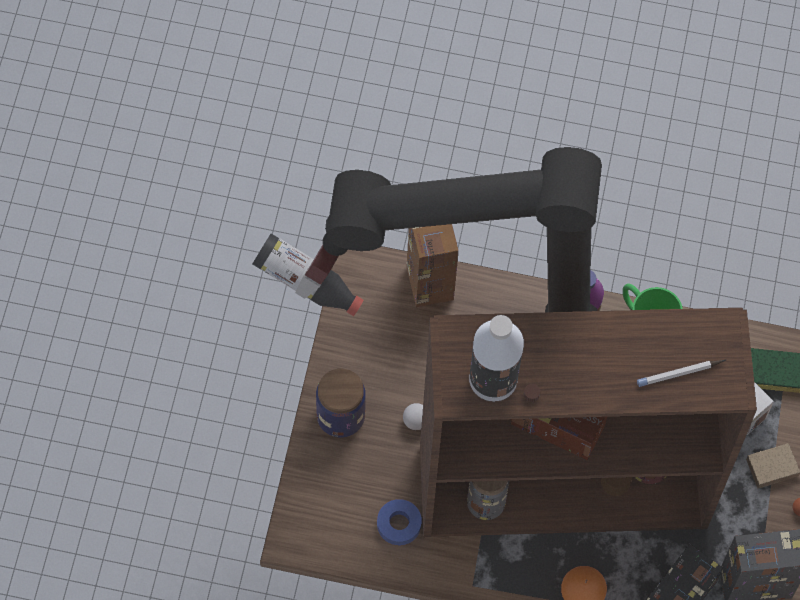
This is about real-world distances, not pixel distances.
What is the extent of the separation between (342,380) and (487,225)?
1229mm

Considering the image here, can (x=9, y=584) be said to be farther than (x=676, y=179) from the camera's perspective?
No

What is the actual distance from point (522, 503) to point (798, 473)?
442mm

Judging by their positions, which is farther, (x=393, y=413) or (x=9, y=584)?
(x=9, y=584)

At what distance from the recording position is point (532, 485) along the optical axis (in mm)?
3964

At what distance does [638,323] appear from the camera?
3525 mm

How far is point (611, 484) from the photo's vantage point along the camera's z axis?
3925 millimetres

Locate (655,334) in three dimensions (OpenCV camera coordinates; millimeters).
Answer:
(359, 48, 3518)

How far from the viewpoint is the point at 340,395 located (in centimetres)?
390.6

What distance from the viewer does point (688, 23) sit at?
5.283m

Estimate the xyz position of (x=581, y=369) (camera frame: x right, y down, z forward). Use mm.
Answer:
(253, 97, 3495)

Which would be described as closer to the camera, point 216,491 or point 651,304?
point 651,304

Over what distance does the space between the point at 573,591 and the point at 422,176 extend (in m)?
1.475

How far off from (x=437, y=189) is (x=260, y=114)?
5.654ft

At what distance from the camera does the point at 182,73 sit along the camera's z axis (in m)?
5.210

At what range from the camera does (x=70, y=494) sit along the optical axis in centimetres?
483.5

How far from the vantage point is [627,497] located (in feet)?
12.989
